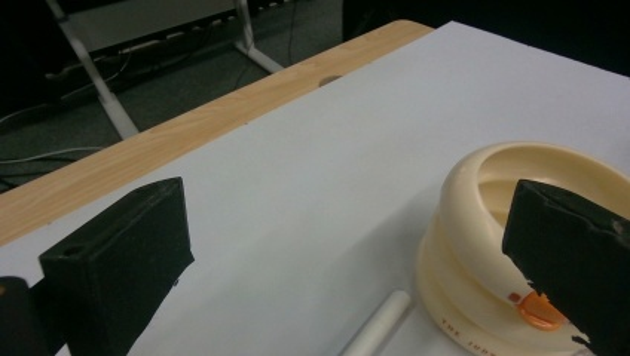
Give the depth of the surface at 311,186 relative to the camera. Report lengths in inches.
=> 11.5 in
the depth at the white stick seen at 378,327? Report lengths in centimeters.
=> 20.1 cm
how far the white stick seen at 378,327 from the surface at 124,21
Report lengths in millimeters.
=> 1639 mm
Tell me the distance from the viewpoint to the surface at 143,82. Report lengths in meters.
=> 1.619 m
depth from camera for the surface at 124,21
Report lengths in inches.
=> 53.9 in
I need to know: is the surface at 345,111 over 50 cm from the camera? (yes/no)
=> no
